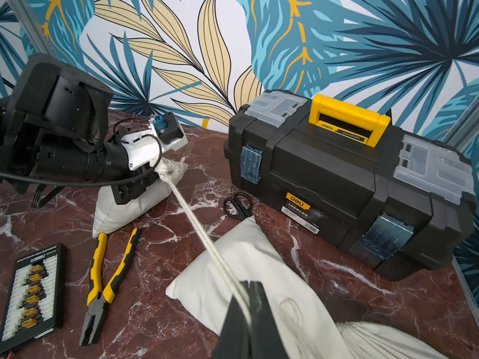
Question: Looking at the black toolbox located at (383, 198), how wide is it? A rough figure will do. Use a full sentence.
Answer: The physical width of the black toolbox located at (383, 198) comes out to 236 mm.

